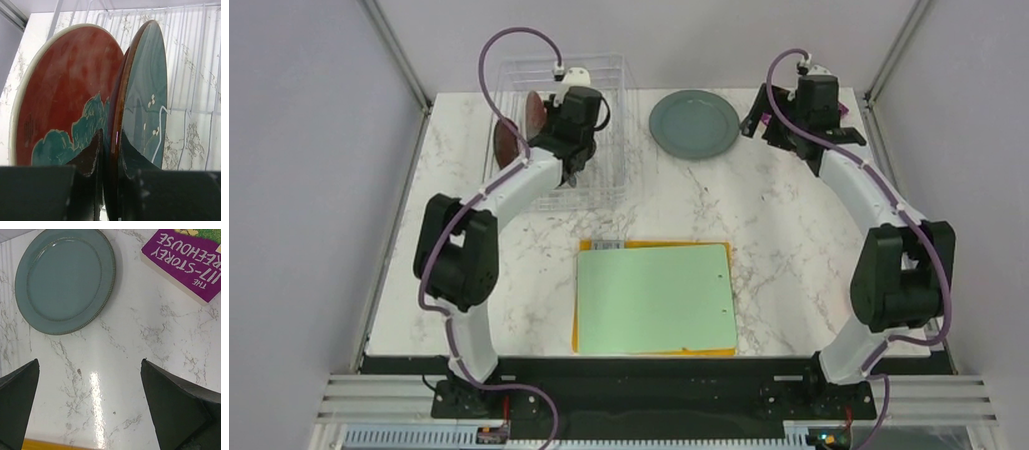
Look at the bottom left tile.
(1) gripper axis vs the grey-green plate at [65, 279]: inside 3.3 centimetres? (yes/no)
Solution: no
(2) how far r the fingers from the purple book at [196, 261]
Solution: approximately 9.1 inches
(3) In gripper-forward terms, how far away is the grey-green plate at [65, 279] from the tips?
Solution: approximately 9.3 inches
